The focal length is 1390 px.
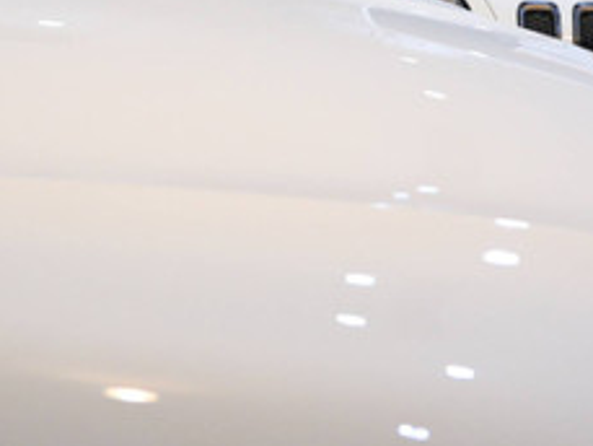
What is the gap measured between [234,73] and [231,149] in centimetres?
22

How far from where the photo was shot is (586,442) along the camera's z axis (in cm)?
96

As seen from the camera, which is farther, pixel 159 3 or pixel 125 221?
pixel 159 3

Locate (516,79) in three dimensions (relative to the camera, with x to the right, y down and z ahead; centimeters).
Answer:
(25, -16, 156)

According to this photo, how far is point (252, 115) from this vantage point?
1.29 m

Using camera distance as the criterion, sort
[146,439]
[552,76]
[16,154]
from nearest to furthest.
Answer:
[146,439] → [16,154] → [552,76]

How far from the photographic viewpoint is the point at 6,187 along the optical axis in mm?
1082

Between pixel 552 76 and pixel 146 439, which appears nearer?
pixel 146 439

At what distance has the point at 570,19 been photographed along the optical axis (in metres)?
3.27

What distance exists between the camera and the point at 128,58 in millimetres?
1418

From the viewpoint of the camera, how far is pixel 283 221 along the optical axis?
1.08 meters

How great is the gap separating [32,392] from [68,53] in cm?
57

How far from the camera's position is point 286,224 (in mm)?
1073

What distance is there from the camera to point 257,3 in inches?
68.1

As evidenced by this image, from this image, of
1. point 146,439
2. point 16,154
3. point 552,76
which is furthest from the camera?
point 552,76

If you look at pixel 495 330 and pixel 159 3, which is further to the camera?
pixel 159 3

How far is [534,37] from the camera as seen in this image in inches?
73.2

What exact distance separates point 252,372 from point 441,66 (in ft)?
2.27

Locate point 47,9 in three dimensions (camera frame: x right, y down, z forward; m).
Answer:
(-0.28, -0.24, 1.55)

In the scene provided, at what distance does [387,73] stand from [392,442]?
0.61m

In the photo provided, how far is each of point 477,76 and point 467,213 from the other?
1.44 feet

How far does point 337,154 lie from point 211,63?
0.91 ft

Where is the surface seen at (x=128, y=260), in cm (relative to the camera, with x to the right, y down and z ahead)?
(-12, 3, 101)
